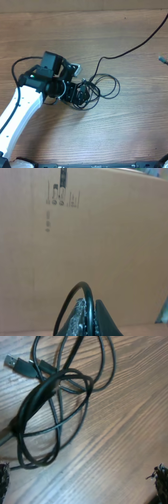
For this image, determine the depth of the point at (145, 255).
approx. 65.3 cm

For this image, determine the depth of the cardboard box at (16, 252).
approx. 58.4 cm

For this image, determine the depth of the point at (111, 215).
approx. 56.4 cm

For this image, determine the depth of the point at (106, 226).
approx. 58.0 cm

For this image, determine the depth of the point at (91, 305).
approx. 8.4 cm

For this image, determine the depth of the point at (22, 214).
approx. 53.1 cm

